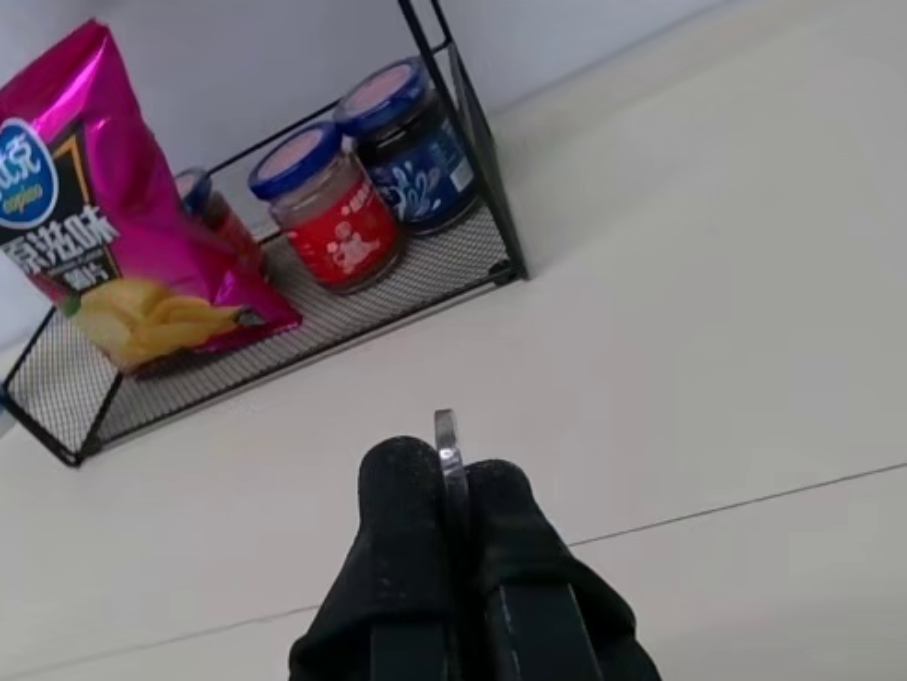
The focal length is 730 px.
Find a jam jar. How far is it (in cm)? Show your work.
Location: (321, 194)
Edge pixels: (283, 143), (376, 276)
Apparent size = √((376 − 283)² + (276 − 143)²) = 162 px
Real size ≈ 9.1 cm
Depth = focal length × real size ÷ apparent size = 730 × 9.1 ÷ 162 = 41.0 cm
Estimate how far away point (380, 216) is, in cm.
41.3
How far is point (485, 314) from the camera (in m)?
0.359
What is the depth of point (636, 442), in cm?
25.9
